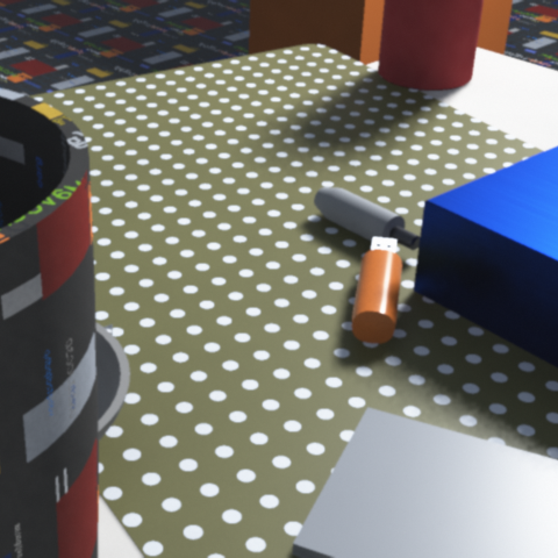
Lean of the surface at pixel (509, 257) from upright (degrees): 0°
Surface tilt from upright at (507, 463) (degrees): 90°
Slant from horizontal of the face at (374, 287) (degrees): 4°
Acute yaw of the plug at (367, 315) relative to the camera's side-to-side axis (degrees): 82°
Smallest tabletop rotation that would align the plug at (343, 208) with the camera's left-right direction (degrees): 47°
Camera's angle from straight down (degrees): 59°
